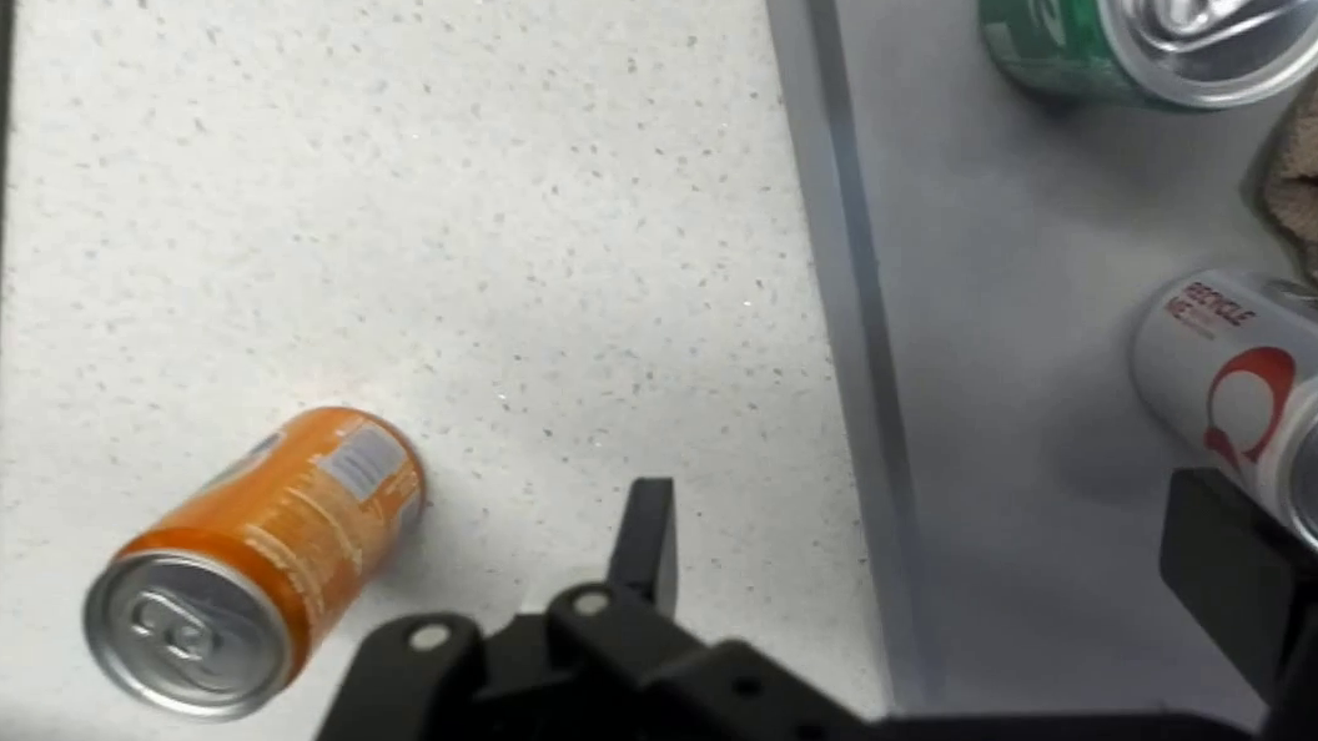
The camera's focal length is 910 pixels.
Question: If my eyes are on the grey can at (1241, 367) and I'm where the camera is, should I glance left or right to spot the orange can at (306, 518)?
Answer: left

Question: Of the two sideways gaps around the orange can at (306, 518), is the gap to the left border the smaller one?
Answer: yes

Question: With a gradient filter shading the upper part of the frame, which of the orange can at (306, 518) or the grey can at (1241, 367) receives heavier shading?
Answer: the grey can

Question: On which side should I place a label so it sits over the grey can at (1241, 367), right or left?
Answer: right

